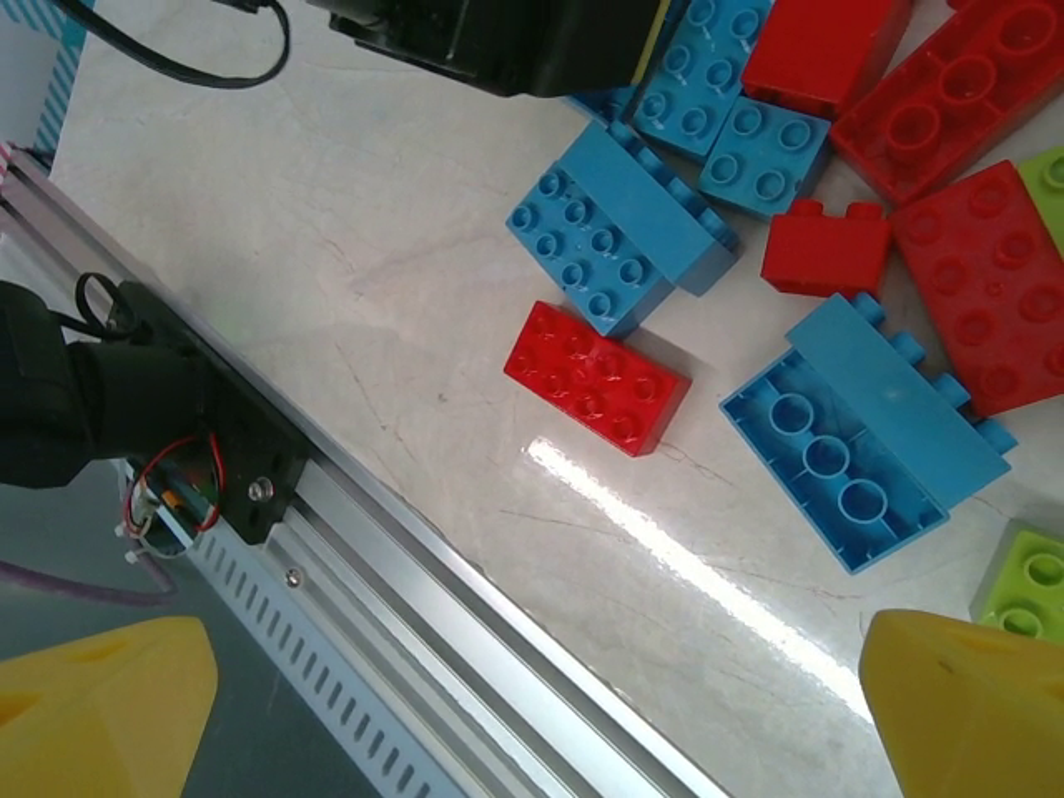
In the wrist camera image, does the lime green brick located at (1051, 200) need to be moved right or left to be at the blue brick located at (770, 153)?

Left

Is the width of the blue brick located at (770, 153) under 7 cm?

Yes

